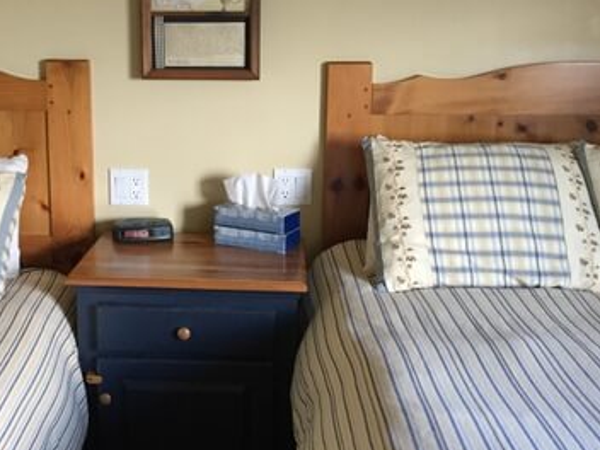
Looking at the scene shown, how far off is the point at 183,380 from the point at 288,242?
462 mm

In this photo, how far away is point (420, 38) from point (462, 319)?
0.85m

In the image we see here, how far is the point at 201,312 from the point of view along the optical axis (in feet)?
6.37

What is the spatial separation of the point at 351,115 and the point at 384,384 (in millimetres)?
968

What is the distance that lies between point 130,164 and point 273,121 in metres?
0.43

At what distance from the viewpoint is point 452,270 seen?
1.93 metres

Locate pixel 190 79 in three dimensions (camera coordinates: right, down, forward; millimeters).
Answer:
(-306, -406, 2172)

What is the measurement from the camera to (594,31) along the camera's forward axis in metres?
2.23

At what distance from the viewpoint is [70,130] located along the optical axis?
2188mm

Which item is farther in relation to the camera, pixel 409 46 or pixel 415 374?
pixel 409 46

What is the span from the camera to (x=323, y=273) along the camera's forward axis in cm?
211

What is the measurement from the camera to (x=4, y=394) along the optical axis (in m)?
1.51

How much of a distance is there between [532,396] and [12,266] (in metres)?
1.35

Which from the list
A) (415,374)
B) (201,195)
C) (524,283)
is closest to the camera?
(415,374)

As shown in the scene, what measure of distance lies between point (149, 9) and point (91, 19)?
0.18m

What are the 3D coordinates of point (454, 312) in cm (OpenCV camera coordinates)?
(33, 19, 178)

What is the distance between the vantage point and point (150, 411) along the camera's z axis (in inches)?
79.3

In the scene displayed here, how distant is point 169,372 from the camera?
1986 mm

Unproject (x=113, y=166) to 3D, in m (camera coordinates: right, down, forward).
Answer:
(-0.54, -0.17, 2.25)

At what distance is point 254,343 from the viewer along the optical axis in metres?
1.97

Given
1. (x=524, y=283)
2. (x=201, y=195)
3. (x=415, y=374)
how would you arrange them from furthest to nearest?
(x=201, y=195) → (x=524, y=283) → (x=415, y=374)

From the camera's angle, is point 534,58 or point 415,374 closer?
point 415,374
